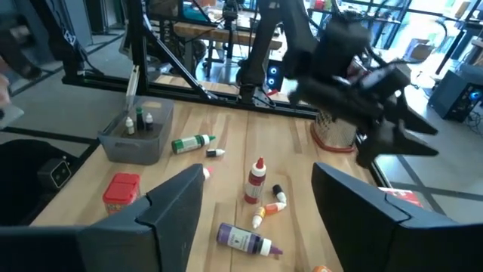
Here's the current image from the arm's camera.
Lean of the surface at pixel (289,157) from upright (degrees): 90°
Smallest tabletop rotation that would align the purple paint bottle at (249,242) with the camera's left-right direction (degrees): 15°
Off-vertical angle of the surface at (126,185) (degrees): 88°
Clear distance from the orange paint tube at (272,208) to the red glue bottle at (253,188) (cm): 2.0 centimeters
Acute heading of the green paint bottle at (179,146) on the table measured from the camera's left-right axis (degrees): 32°
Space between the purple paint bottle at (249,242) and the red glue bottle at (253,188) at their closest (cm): 9.1 centimeters
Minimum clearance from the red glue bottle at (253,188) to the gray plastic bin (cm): 21.0 centimeters
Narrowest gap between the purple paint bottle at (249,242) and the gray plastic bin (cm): 22.8 centimeters
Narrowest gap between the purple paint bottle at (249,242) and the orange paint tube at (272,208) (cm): 7.7 centimeters
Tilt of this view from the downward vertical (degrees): 54°
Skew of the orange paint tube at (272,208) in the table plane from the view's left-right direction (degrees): 19°
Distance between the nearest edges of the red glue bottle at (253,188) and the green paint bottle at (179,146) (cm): 18.5 centimeters
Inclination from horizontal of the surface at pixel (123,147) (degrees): 84°
